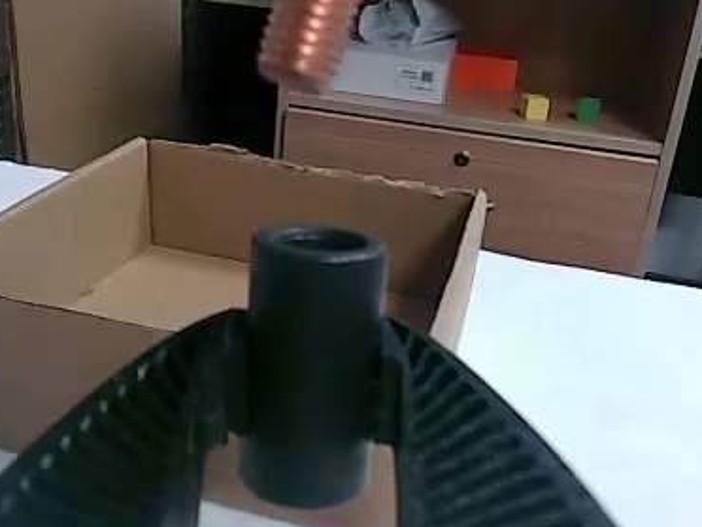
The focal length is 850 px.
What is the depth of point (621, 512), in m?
0.254
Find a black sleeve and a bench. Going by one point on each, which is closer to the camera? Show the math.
Black sleeve: at (316, 278), depth ≈ 11.8 cm
Bench: at (697, 420), depth ≈ 30.9 cm
Depths: 11.8 < 30.9
Closer: black sleeve
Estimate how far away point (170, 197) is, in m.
0.398
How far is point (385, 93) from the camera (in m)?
1.222
